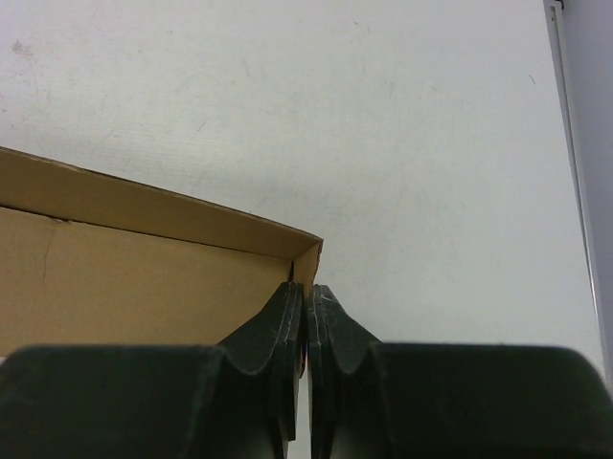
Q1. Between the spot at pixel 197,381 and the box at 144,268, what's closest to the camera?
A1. spot at pixel 197,381

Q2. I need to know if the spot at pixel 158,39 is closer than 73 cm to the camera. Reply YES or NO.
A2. YES

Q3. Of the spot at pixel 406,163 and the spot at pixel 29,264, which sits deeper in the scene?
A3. spot at pixel 406,163

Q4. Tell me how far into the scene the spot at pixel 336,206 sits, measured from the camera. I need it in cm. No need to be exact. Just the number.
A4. 38

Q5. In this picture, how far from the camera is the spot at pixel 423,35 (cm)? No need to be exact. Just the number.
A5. 46

